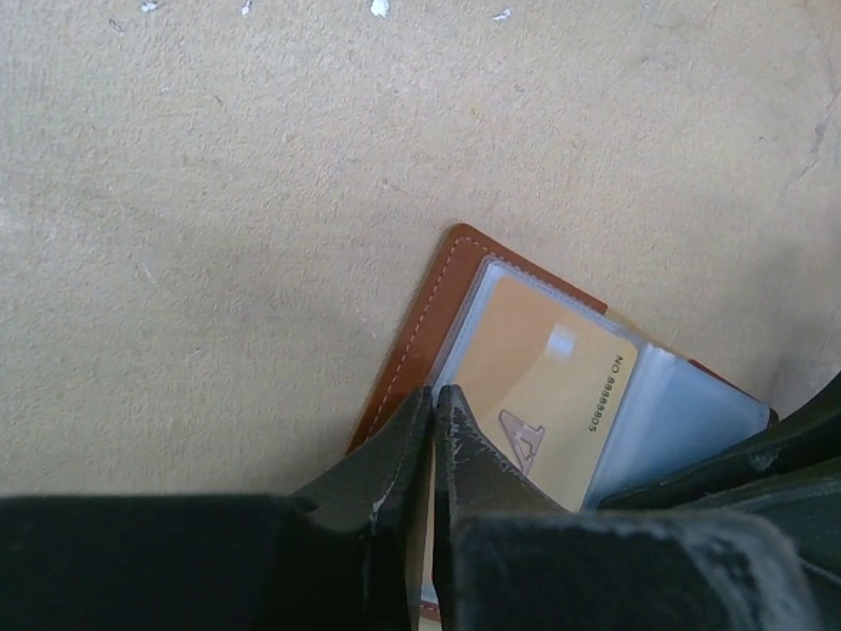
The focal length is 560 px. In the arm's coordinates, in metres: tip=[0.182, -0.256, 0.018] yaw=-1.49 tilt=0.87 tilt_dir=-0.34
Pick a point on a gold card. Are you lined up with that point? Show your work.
Gold card: at (542, 372)
Going straight down, the gripper lands at: (421, 391)
Offset right in the picture ~ 0.033 m
Offset up in the picture ~ 0.004 m
Picture right, in the arm's axes = (cos(yaw), sin(yaw)) = (cos(-1.49), sin(-1.49)) = (0.081, -0.997)
Picture up, in the arm's axes = (-sin(yaw), cos(yaw)) = (0.997, 0.081)
Move = offset right * picture right + offset up * picture up = 0.033 * (0.081, -0.997) + 0.004 * (0.997, 0.081) = (0.007, -0.033) m
Target = tip + move = (0.182, -0.256) + (0.007, -0.033) = (0.189, -0.289) m
Distance to move = sqrt(0.007**2 + (-0.033)**2) = 0.034 m
Lined up (within 0.02 m)? 0.034 >= 0.02, so no
